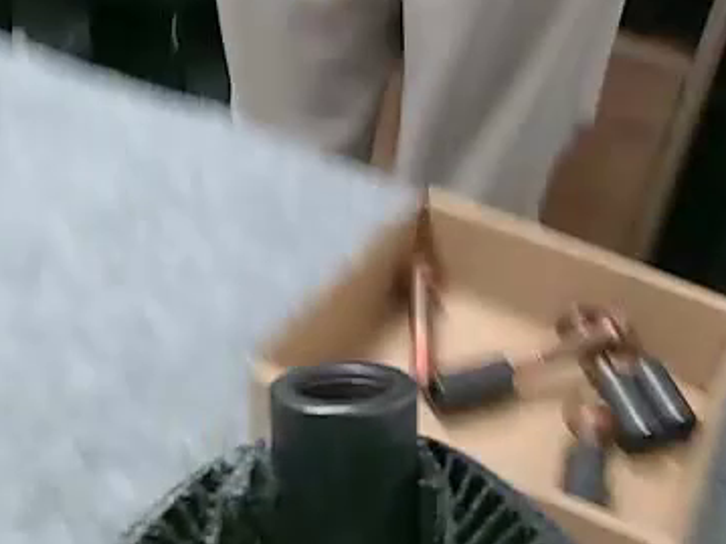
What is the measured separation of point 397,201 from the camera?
19.68 inches

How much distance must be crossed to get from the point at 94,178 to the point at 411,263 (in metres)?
0.180

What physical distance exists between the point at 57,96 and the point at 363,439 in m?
0.504

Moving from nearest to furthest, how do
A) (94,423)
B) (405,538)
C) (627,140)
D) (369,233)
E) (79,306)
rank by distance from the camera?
(405,538), (94,423), (79,306), (369,233), (627,140)

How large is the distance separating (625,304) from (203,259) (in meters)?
0.197

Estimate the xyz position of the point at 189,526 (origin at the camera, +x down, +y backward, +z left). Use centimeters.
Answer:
(3.1, -11.0, 2.1)

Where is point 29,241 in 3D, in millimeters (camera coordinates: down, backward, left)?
(-14, -441, 156)

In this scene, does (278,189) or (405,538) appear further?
(278,189)

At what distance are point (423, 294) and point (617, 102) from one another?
0.782 m

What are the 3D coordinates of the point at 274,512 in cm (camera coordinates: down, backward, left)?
(3.3, -12.5, 1.2)

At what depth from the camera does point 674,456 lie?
0.353 m

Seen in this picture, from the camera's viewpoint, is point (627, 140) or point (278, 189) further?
point (627, 140)

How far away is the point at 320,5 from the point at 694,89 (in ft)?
1.833

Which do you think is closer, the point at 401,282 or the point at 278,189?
the point at 401,282

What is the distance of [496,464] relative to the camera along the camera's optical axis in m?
0.342

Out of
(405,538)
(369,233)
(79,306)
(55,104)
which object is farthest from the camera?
(55,104)

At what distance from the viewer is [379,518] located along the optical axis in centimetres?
12.4

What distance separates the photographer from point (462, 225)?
16.94 inches

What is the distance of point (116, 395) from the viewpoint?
359mm

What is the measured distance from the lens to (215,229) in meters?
0.463

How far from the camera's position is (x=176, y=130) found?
547 mm

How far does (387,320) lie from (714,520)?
162mm

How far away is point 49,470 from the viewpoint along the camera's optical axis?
0.325 metres
